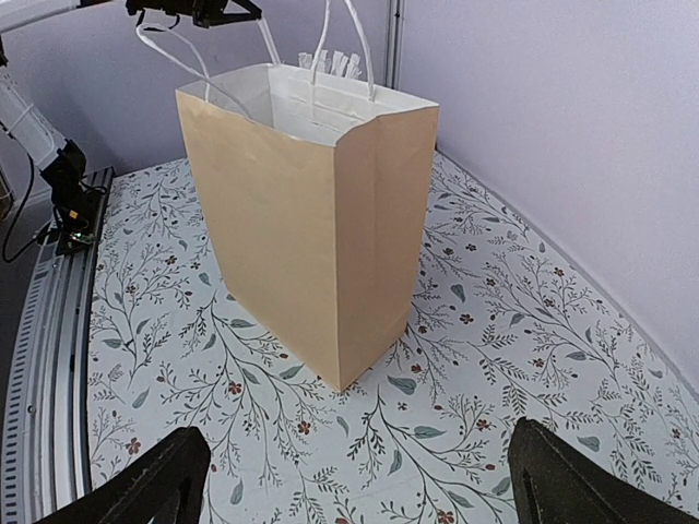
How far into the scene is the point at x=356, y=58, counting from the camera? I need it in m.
About 0.514 meters.
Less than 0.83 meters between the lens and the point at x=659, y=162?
Yes.
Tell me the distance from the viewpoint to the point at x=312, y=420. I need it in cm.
About 34.9 centimeters.
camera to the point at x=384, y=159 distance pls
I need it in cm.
About 23.7 centimeters.
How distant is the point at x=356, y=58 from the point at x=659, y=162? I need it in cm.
About 46.1 centimeters.
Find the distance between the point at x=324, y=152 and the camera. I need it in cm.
About 19.5 centimeters.
